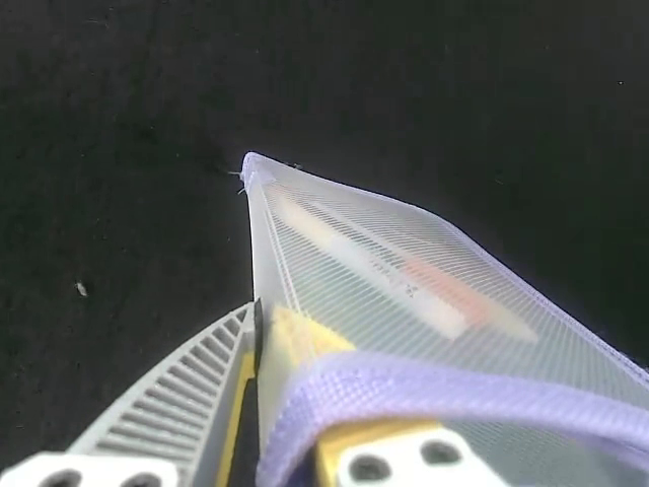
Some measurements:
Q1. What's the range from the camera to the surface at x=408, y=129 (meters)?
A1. Its depth is about 0.290 m.

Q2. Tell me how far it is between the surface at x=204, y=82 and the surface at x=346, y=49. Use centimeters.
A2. That's roughly 9.0 cm.

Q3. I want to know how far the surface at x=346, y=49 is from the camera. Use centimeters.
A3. It's 28.6 cm away.

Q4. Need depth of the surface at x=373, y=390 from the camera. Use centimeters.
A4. The camera is 9.4 cm from the surface at x=373, y=390.

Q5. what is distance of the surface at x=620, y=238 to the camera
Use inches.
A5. Estimated at 12.1 in.

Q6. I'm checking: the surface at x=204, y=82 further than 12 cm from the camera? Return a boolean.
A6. true

